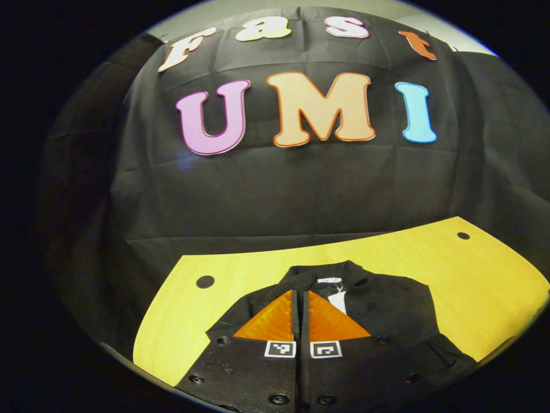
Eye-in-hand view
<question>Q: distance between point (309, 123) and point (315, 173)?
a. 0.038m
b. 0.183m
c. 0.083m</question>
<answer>b</answer>
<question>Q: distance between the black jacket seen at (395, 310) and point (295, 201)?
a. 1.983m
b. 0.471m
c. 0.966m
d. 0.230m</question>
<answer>b</answer>
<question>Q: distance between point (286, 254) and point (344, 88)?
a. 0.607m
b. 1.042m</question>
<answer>a</answer>
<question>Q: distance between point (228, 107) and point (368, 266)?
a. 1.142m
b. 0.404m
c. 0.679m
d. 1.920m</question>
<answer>c</answer>
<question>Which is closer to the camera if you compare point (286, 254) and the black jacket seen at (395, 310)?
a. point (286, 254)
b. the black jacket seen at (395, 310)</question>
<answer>b</answer>
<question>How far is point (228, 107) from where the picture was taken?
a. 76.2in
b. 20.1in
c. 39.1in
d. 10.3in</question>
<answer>b</answer>
